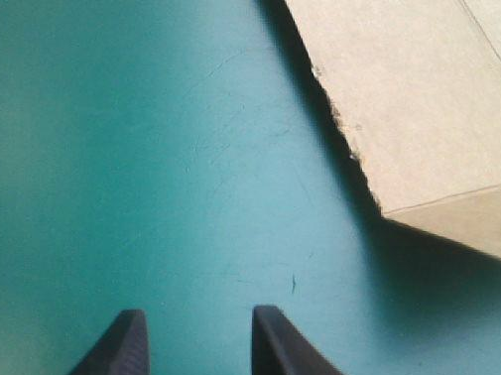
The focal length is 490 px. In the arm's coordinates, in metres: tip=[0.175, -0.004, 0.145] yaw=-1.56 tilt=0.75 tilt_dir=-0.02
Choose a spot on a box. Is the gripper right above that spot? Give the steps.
Box: pixel (417, 99)
Going straight down, the gripper lands at: (193, 370)
Offset right in the image ≈ 0.107 m
Offset up in the image ≈ 0.120 m
Image right, in the arm's axes = (cos(yaw), sin(yaw)) = (cos(-1.56), sin(-1.56)) = (0.011, -1.000)
Image up, in the arm's axes = (-sin(yaw), cos(yaw)) = (1.000, 0.011)
Move = offset right · image right + offset up · image up = 0.107 · (0.011, -1.000) + 0.120 · (1.000, 0.011) = (0.121, -0.106) m
Target = tip + move = (0.175, -0.004) + (0.121, -0.106) = (0.296, -0.110) m
Length of the move = √(0.121² + (-0.106)²) = 0.161 m
Lined up (within 0.02 m)? 0.161 ≥ 0.02, so no
